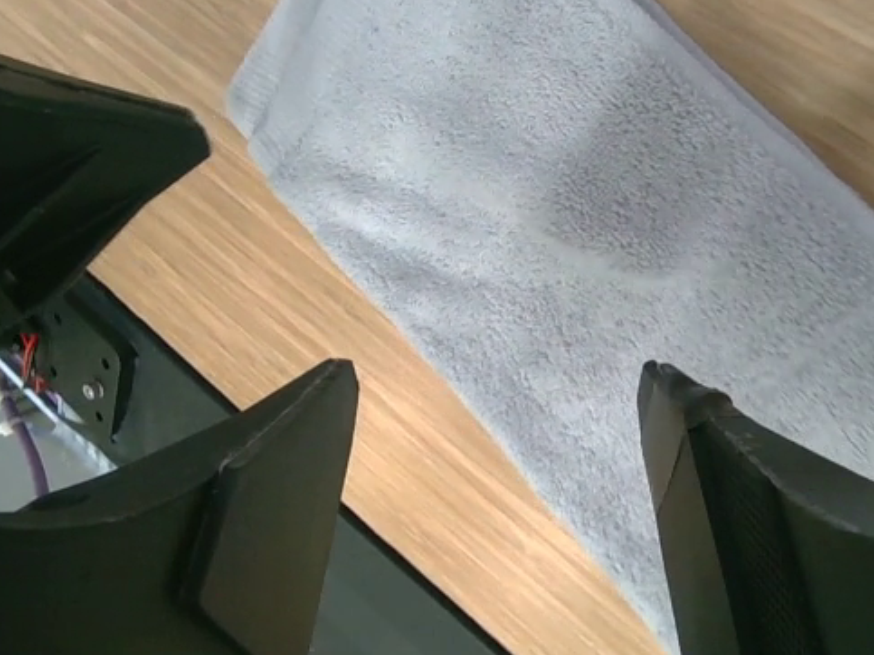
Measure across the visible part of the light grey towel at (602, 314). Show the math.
Actual size ≈ 12.4 cm
Opposite edges: (491, 431), (781, 127)
Size in pixels = √((781 - 491)² + (431 - 127)²) = 420 px
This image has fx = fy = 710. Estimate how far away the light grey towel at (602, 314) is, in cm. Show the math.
Distance from the camera = focal length · actual size / size in pixels = 710 · 12.4 / 420 = 21.0 cm
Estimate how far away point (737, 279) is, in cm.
18.9
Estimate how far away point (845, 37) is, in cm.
16.2
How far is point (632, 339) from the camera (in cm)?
20.6
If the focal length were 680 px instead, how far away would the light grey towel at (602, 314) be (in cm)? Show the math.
Distance from the camera = focal length · actual size / size in pixels = 680 · 12.4 / 420 = 20.1 cm
